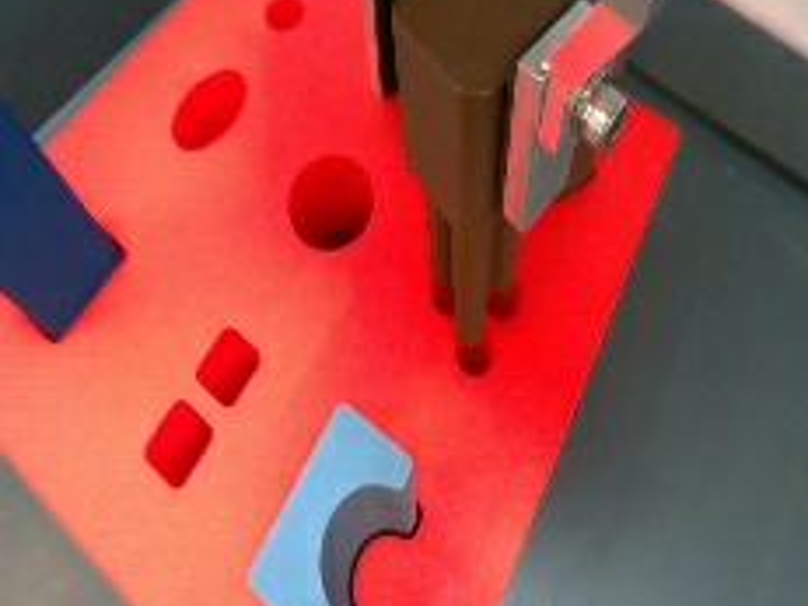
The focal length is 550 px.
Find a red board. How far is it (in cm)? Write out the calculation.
Location: (208, 229)
Edges: (120, 240), (569, 416)
Apparent span = √((569 - 120)² + (416 - 240)²) = 482 px
Physical span ≈ 18.1 cm
Depth = focal length · physical span / apparent span = 550 · 18.1 / 482 = 20.7 cm
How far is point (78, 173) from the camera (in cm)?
23.0
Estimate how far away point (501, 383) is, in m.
0.196
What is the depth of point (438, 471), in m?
0.184
